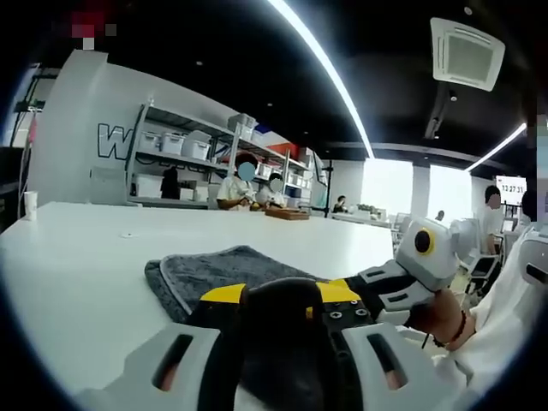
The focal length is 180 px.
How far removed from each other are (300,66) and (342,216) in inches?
101.04

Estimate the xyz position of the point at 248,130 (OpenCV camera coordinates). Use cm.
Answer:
(-49.0, -128.7, 291.6)

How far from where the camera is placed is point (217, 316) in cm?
7.1

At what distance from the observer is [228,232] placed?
2.166ft

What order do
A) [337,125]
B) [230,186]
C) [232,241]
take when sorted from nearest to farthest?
[232,241]
[230,186]
[337,125]

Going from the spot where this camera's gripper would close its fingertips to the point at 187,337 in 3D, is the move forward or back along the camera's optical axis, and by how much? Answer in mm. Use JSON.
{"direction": "back", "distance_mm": 74}

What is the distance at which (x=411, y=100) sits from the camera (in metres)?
2.163

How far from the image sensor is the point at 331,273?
37.9 cm

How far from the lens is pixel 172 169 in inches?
88.68

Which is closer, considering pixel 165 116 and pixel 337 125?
pixel 165 116

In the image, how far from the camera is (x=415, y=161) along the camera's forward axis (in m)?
4.441

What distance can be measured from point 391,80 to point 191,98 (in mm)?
3329

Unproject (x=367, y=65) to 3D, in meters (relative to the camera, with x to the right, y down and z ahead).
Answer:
(1.310, -2.017, 1.778)

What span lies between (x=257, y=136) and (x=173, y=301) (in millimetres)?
3306

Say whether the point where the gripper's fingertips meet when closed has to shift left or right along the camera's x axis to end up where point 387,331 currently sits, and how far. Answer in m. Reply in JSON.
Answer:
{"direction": "right", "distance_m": 0.046}

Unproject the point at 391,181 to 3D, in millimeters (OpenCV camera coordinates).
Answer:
(3725, -753, 5002)

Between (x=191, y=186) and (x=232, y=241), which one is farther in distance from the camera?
(x=191, y=186)

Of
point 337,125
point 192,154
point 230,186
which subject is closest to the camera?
point 230,186

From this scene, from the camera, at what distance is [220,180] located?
320.0 cm

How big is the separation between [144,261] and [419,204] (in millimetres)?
6294

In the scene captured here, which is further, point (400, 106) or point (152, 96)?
point (400, 106)

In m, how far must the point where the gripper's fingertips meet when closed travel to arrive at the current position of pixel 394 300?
0.118

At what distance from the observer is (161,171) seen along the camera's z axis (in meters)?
2.316

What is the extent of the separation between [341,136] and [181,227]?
4.840m

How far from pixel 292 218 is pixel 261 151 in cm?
250.8

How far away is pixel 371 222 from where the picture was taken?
2.813 metres

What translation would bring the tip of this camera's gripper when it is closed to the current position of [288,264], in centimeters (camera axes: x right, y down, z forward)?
(2.9, 9.0, 29.1)
